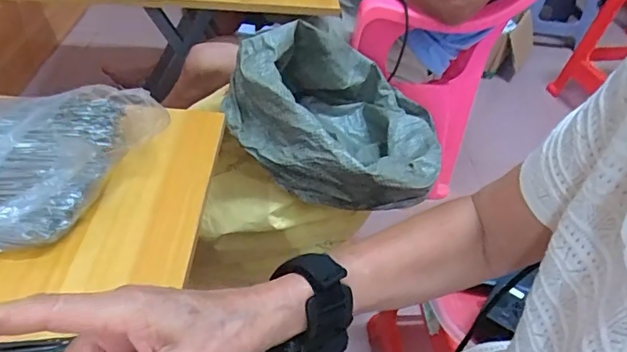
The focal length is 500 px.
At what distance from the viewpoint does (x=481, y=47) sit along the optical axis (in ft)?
3.492

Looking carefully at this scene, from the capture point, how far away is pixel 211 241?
0.709 m

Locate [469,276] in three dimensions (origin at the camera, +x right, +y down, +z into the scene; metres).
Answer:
(0.119, 0.077, 0.383)

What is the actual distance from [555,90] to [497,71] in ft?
0.682

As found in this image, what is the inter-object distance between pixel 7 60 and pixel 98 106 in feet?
4.046

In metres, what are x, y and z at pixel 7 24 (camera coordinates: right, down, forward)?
(-0.844, -0.420, 1.385)

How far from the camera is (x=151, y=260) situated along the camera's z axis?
43.6 centimetres

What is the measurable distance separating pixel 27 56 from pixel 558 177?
1664 millimetres

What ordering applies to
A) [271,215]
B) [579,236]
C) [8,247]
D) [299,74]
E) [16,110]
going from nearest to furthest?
[579,236] < [8,247] < [16,110] < [271,215] < [299,74]

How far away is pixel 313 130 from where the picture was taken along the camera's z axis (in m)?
0.626

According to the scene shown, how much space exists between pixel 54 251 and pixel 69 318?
219mm

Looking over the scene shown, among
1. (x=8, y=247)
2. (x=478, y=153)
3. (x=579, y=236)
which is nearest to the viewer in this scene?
(x=579, y=236)

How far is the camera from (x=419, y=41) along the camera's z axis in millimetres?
1000

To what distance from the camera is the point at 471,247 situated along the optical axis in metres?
0.374

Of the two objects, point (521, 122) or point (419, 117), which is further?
point (521, 122)

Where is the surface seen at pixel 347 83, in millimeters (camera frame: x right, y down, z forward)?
(59, -160, 870)

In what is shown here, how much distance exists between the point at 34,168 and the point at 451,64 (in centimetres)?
85.3

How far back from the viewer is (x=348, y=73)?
86.3 centimetres

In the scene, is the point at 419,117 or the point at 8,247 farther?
the point at 419,117

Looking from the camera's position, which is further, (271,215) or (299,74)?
(299,74)

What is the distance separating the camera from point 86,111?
0.503 metres

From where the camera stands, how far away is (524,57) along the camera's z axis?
1.839 metres

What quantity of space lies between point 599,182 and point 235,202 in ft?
1.728
